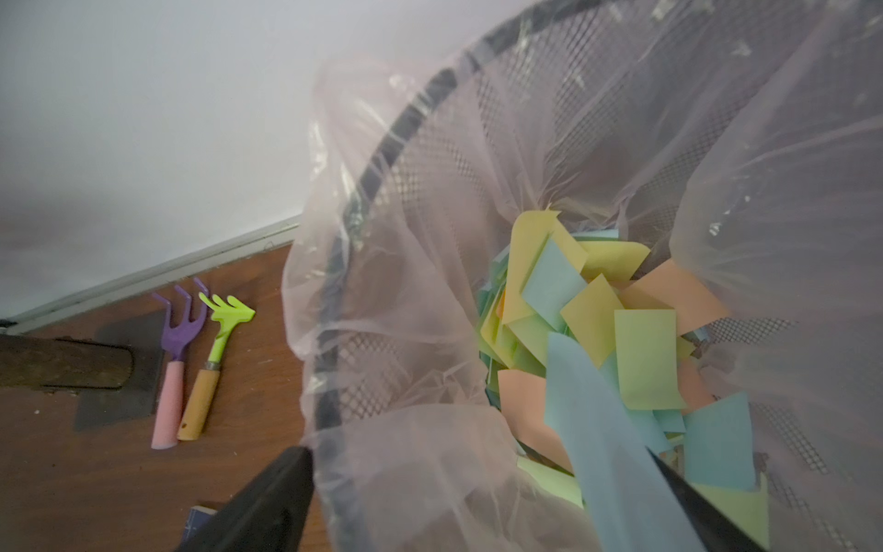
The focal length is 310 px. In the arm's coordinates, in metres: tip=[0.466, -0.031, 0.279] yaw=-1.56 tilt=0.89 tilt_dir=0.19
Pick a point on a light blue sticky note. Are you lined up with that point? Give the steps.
Light blue sticky note: at (639, 518)
Going straight down, the gripper lands at: (503, 430)
Error right in the image ≈ 0.048 m
Error up in the image ≈ -0.011 m
Image right, in the arm's axes = (cos(yaw), sin(yaw)) = (cos(-1.56), sin(-1.56)) = (0.011, -1.000)
Image up, in the arm's axes = (-sin(yaw), cos(yaw)) = (1.000, 0.011)
Move = error right × image right + error up × image up = 0.048 × (0.011, -1.000) + (-0.011) × (1.000, 0.011) = (-0.010, -0.048) m
New position = tip + move = (0.466, -0.031) + (-0.010, -0.048) = (0.456, -0.079) m
Length of the move = √((-0.010)² + (-0.048)²) = 0.049 m
Lined up (within 0.02 m)? 0.049 ≥ 0.02, so no
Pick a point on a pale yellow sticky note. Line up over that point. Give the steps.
Pale yellow sticky note: at (587, 315)
Going straight down, the gripper lands at: (503, 430)
Error right in the image ≈ 0.078 m
Error up in the image ≈ 0.081 m
Image right, in the arm's axes = (cos(yaw), sin(yaw)) = (cos(-1.56), sin(-1.56)) = (0.011, -1.000)
Image up, in the arm's axes = (-sin(yaw), cos(yaw)) = (1.000, 0.011)
Move = error right × image right + error up × image up = 0.078 × (0.011, -1.000) + 0.081 × (1.000, 0.011) = (0.082, -0.077) m
New position = tip + move = (0.466, -0.031) + (0.082, -0.077) = (0.548, -0.108) m
Length of the move = √(0.082² + (-0.077)²) = 0.112 m
Lined up before moving (within 0.02 m)? 0.112 ≥ 0.02, so no
